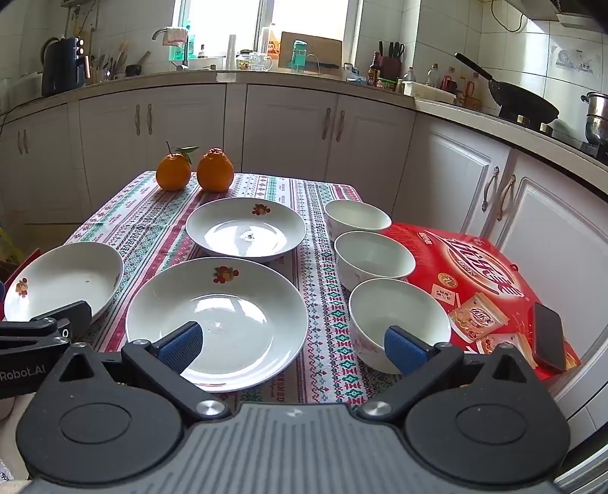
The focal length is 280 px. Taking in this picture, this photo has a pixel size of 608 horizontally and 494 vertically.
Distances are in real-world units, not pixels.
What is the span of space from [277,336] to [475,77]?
172.0cm

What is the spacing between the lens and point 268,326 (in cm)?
29.2

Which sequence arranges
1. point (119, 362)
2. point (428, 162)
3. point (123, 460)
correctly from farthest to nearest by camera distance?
point (428, 162) > point (119, 362) > point (123, 460)

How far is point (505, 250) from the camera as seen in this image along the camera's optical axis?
63.4 cm

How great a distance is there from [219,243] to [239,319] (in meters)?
0.159

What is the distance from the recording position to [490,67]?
101.2 centimetres

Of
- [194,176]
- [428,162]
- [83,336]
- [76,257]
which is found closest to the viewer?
[83,336]

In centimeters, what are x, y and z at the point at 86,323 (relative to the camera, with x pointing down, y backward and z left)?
(6.1, -22.0, 20.6)

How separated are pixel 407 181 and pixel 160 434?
53.57 inches

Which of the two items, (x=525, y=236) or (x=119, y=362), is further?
(x=525, y=236)

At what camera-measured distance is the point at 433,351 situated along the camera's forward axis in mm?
90

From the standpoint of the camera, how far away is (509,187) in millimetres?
601

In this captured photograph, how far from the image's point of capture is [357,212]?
0.487 meters

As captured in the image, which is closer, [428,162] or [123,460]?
[123,460]

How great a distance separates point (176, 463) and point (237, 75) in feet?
3.957

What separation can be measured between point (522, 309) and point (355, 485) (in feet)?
1.784

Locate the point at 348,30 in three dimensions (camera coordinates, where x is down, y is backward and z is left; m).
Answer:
(-1.400, -1.272, -0.327)

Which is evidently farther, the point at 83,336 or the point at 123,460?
the point at 83,336

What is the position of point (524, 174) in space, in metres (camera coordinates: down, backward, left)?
(-0.231, -0.543, -0.616)

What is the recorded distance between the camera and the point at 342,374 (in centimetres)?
25.9

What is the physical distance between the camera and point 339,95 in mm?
1038

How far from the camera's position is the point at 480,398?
5.2 centimetres

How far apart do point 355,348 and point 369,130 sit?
113.0 cm
